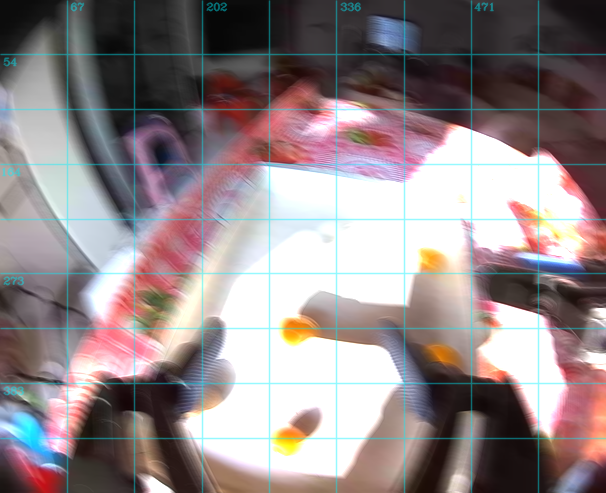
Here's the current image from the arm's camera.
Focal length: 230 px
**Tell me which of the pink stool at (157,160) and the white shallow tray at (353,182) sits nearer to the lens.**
The white shallow tray

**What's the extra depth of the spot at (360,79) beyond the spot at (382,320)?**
1290 mm

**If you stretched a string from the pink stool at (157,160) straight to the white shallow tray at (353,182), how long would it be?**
1323 mm

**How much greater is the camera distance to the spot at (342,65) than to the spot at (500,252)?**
2175 mm

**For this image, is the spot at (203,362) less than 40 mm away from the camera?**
No

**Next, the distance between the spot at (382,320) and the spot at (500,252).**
193 mm

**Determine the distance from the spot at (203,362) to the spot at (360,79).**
2098 mm

